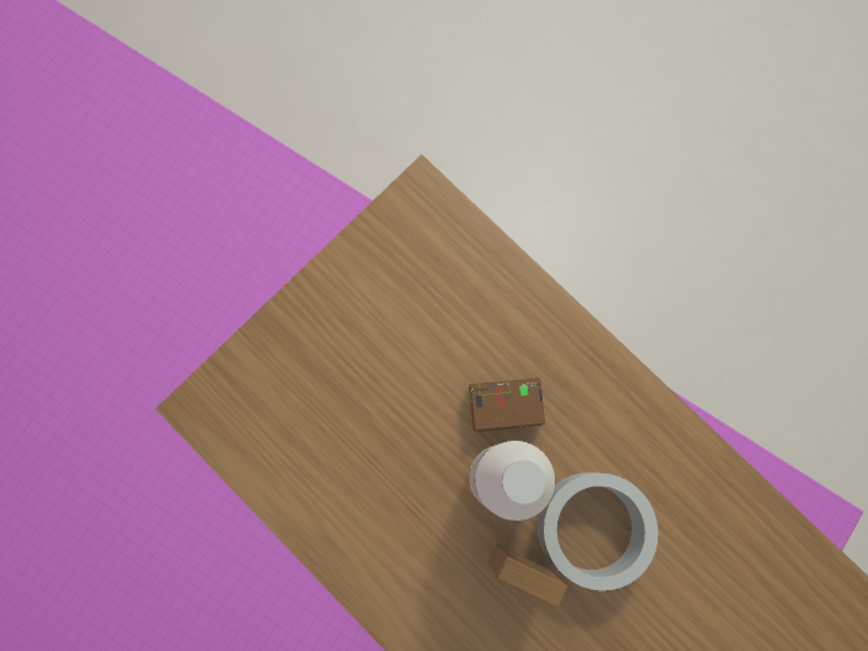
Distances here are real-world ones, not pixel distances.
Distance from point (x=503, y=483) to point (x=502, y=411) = 166 millimetres
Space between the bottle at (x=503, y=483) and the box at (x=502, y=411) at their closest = 14 millimetres
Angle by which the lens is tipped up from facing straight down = 10°
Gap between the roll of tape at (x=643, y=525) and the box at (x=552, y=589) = 5 millimetres
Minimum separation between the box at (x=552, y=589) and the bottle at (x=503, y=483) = 29 millimetres
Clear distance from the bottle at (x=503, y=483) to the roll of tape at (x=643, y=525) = 13 millimetres
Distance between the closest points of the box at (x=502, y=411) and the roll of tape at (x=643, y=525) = 53 millimetres
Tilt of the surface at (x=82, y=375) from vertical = 90°
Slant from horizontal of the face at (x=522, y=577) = 0°
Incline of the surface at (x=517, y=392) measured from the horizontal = 0°
